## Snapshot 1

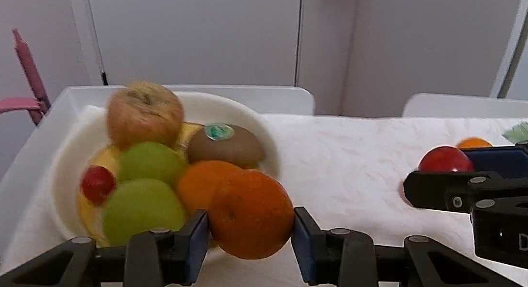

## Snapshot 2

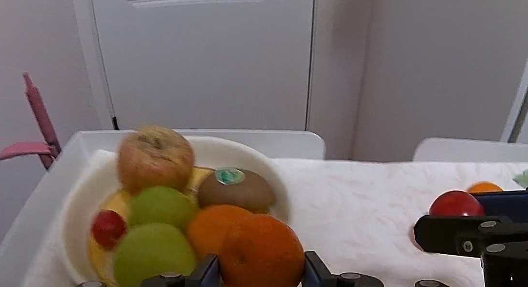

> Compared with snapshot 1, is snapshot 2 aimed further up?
yes
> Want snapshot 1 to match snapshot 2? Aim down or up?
up
